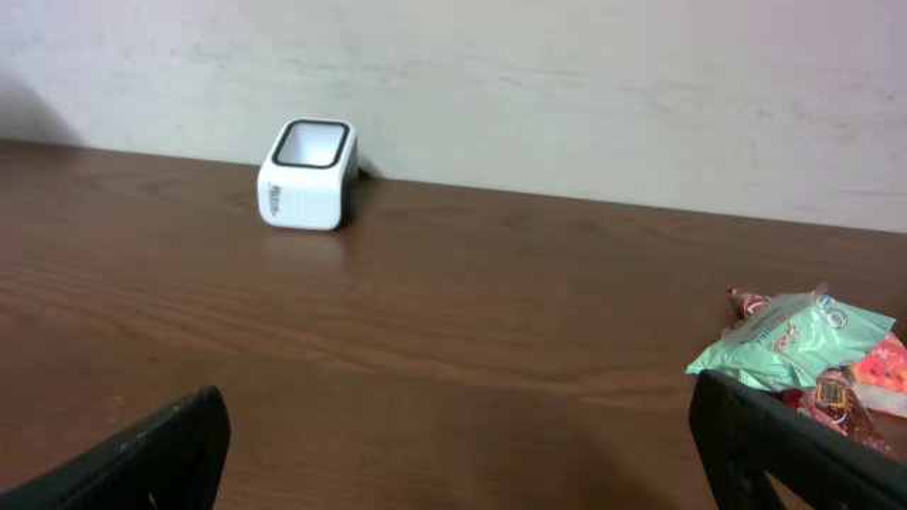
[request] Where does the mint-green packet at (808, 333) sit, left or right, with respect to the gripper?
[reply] From the hand's current position, the mint-green packet at (808, 333) is to the right.
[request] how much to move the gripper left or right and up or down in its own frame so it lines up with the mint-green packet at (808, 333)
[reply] To line the gripper up with the mint-green packet at (808, 333) in its own frame, it should move 9.9in right and 4.5in down.
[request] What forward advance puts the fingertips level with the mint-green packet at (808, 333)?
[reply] The gripper's remaining advance to be level with the mint-green packet at (808, 333) is 7.8in.
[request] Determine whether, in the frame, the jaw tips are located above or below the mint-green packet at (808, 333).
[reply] In the frame, the jaw tips are below the mint-green packet at (808, 333).
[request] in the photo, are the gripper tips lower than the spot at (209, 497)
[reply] No.
